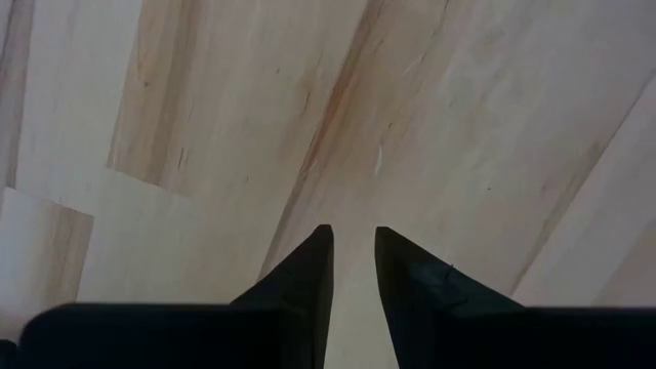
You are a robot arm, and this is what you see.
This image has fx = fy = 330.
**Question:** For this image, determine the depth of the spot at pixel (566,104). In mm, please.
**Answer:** About 159 mm.

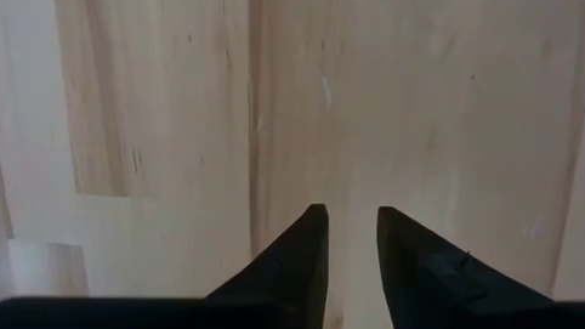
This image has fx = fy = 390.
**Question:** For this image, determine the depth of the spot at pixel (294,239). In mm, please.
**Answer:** About 81 mm.

